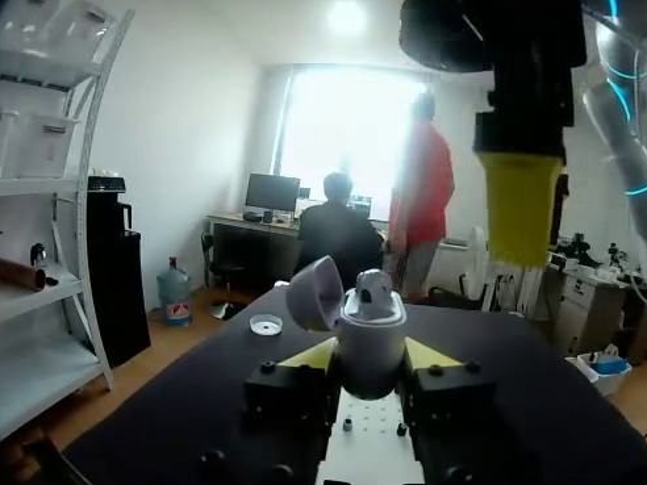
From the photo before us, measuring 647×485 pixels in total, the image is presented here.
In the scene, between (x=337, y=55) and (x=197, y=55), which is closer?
(x=197, y=55)

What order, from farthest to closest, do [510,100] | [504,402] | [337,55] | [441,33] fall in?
[337,55]
[504,402]
[441,33]
[510,100]

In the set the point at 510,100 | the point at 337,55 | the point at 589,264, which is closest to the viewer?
the point at 510,100

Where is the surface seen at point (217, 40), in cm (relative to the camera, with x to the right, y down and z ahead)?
(-101.1, -172.1, 181.1)

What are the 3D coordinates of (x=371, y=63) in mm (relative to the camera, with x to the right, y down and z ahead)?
(430, -1862, 2420)

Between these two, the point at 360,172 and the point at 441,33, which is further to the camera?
the point at 360,172

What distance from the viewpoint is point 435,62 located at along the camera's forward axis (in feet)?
0.42

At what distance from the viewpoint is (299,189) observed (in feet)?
8.37

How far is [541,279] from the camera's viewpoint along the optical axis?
1.78 meters

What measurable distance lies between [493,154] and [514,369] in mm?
445

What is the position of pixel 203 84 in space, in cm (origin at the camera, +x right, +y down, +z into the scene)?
(-106.5, -128.7, 189.6)

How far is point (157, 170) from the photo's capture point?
173.0cm

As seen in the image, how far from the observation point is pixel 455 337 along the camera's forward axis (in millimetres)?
492

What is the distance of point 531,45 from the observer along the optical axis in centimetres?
7.0

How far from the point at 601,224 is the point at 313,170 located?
3221 mm

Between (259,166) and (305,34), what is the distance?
143.8cm

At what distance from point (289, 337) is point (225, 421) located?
231 millimetres

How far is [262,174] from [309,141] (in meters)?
0.60

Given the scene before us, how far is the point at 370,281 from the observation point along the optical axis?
98 mm

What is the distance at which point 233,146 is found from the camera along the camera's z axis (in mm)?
2538

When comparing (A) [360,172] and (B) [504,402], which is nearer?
(B) [504,402]

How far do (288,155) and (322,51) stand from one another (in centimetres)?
115.6

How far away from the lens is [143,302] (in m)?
1.37
